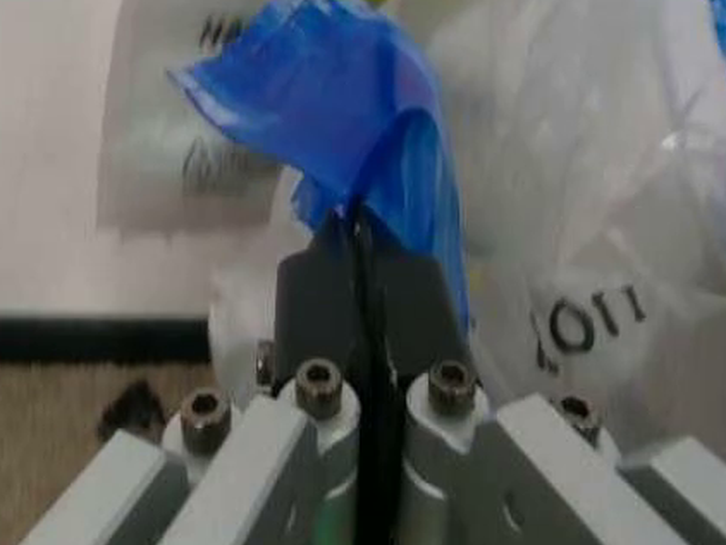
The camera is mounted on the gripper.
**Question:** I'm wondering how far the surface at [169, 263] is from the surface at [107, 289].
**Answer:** 5.8 centimetres

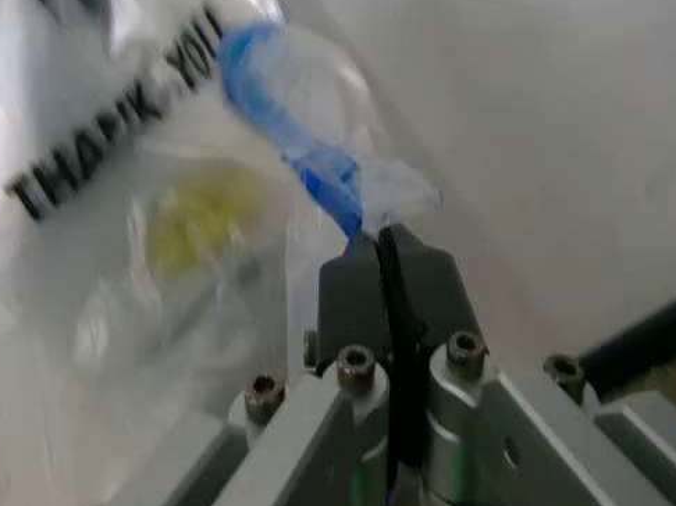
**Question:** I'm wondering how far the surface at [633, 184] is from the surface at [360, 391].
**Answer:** 40.6 centimetres

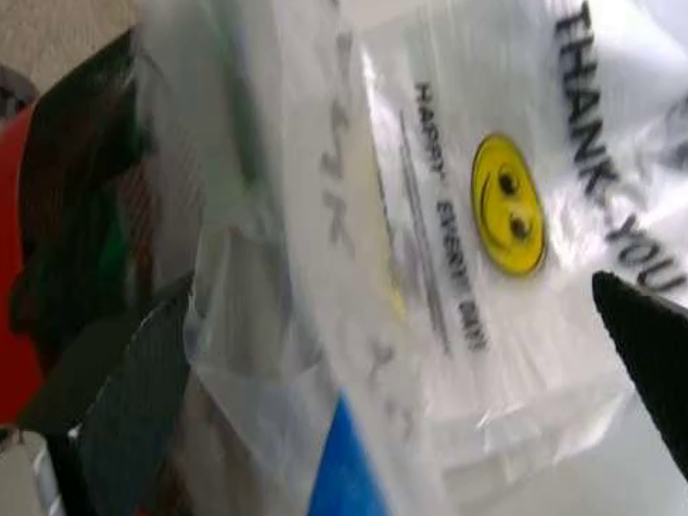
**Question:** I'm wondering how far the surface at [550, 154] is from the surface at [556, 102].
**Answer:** 3.6 centimetres

